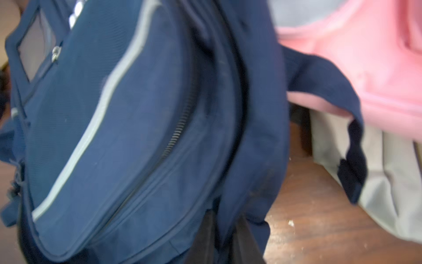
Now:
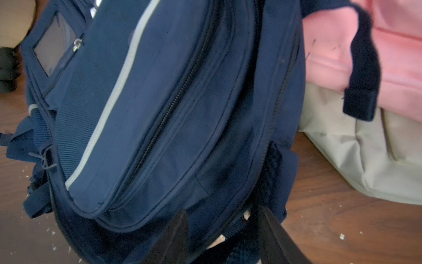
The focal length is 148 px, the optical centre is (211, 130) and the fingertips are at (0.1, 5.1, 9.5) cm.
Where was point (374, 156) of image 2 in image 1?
[410, 196]
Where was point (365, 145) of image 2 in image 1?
[397, 183]
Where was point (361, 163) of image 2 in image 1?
[394, 205]
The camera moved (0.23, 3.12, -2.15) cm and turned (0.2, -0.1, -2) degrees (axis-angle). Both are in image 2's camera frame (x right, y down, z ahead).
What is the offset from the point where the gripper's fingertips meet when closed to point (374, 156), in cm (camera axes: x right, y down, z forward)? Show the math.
Same point in image 1: (410, 196)
Lens distortion: small
Corrected for the turn = (410, 196) rotated by (-0.2, 0.1, 2) degrees = (409, 204)
Shift in y = 204 - 156 = 48 px
Pixels from centre = 204 - 130 = 74 px
Depth = (focal length × move down - pixels from centre × move ahead) / shift = (148 × 3.12 - 74 × (-2.15)) / 48 = (461.76 - (-159.1)) / 48 = 620.86 / 48 = 12.9 cm
Right of the camera ≈ 14.3 cm
Down from the camera ≈ 2.1 cm
Offset = (right, down, depth) - fingertips = (14.3, 2.1, 12.9) - (0.1, 5.1, 9.5) = (14.2, -3.0, 3.4) cm
Between the fingers? no
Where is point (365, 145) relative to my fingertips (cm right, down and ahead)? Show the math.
Same point in image 1: (397, 183)
Lens distortion: small
Corrected for the turn = (397, 183) rotated by (-0.2, 0.1, 2) degrees = (396, 190)
Shift in y = 190 - 145 = 45 px
Pixels from centre = 190 - 130 = 60 px
Depth = (focal length × move down - pixels from centre × move ahead) / shift = (148 × 3.12 - 60 × (-2.15)) / 45 = (461.76 - (-129)) / 45 = 590.76 / 45 = 13.1 cm
Right of the camera = (x - centre x) × depth / focal length = (365 - 211) × 13.1 / 148 = 13.6 cm
Down from the camera = (y - centre y) × depth / focal length = (145 - 130) × 13.1 / 148 = 1.3 cm
Offset = (right, down, depth) - fingertips = (13.6, 1.3, 13.1) - (0.1, 5.1, 9.5) = (13.5, -3.8, 3.6) cm
Between the fingers? no
